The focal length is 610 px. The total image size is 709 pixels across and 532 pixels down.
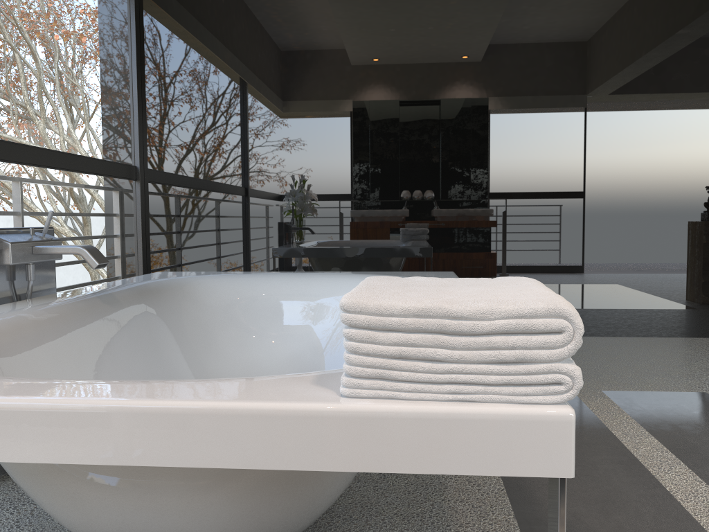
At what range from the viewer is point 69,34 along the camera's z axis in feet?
34.7

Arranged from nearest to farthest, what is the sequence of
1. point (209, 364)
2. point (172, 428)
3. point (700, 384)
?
point (172, 428) < point (209, 364) < point (700, 384)

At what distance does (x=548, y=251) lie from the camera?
149 inches

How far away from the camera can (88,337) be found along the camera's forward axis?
177 cm

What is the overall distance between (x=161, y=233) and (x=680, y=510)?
330 centimetres

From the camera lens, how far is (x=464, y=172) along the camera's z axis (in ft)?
12.4

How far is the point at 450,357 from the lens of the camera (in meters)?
0.76

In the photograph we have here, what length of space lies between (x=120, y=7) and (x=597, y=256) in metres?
6.64

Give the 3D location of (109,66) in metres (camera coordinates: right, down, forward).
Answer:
(-2.90, -2.29, 7.29)

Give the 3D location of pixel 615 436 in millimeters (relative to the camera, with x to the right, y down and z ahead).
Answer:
(873, 592, 2056)

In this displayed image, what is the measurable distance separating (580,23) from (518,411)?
11.6 feet

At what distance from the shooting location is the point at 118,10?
747 centimetres

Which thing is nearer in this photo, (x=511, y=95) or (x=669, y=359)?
(x=669, y=359)

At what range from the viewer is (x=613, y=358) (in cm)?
320

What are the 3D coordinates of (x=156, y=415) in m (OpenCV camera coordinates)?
(-0.25, 0.20, 0.77)

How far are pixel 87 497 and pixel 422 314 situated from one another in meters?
0.69

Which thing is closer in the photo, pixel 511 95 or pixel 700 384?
pixel 700 384

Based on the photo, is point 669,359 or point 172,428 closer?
point 172,428

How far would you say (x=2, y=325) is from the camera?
146 centimetres

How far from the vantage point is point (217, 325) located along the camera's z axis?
2.46 metres

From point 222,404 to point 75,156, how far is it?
282 cm

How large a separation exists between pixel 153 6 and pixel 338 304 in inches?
101

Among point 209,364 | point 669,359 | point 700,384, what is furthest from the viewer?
point 669,359
